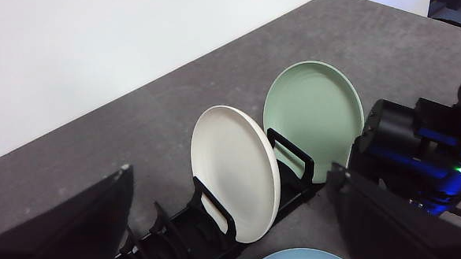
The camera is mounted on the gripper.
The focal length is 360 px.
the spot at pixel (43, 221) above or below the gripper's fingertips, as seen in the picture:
below
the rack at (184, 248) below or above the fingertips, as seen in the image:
below
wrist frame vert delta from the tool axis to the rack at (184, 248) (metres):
down 0.312
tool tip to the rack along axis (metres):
0.305
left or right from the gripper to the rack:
left
